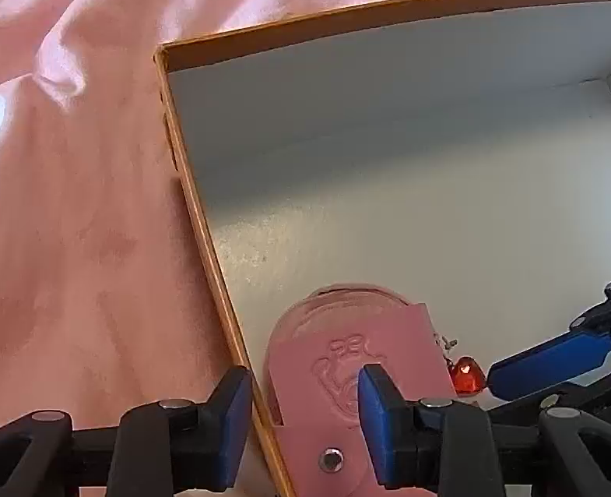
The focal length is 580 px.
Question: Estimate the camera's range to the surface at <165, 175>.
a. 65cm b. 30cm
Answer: b

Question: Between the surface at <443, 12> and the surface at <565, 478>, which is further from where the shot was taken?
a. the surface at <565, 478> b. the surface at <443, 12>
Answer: b

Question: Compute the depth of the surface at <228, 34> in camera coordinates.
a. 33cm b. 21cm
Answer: b

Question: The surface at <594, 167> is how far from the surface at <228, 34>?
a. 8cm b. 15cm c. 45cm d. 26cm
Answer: d

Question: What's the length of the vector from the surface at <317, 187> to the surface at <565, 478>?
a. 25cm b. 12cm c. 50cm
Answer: a

